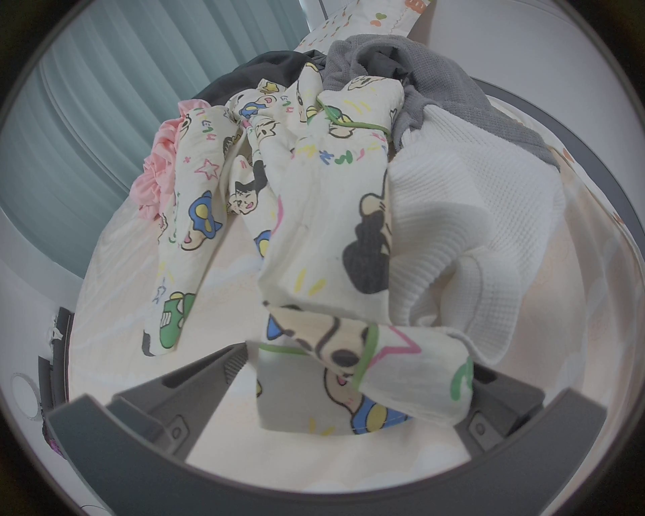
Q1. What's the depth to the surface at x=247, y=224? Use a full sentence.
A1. The camera is separated from the surface at x=247, y=224 by 13.0 cm.

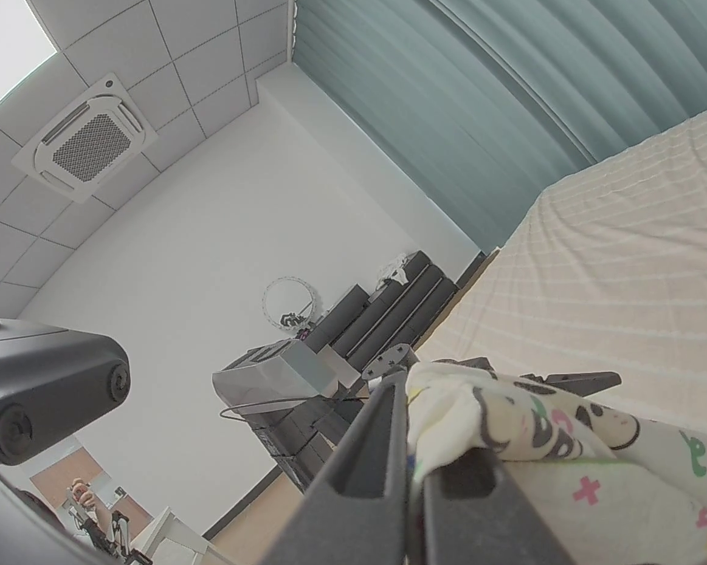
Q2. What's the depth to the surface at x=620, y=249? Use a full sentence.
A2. The camera is separated from the surface at x=620, y=249 by 69.9 cm.

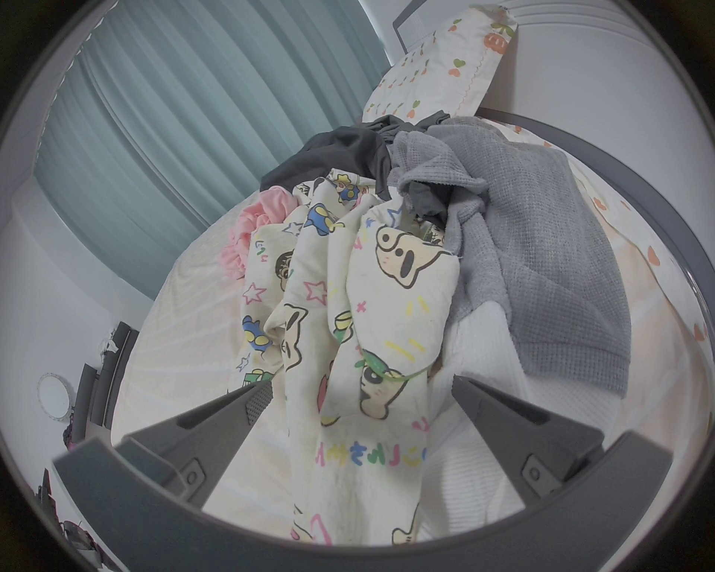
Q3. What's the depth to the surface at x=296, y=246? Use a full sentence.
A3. The camera is separated from the surface at x=296, y=246 by 17.5 cm.

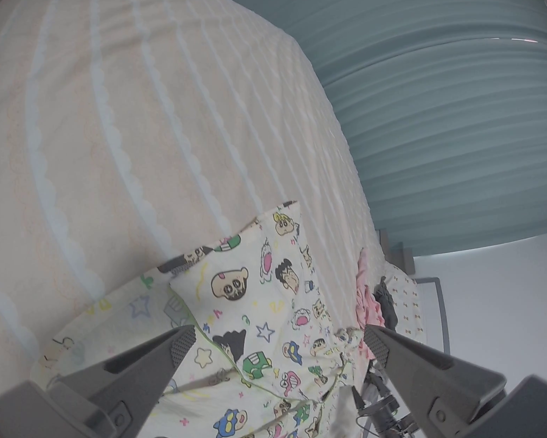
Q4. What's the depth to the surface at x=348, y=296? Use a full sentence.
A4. The camera is separated from the surface at x=348, y=296 by 52.2 cm.

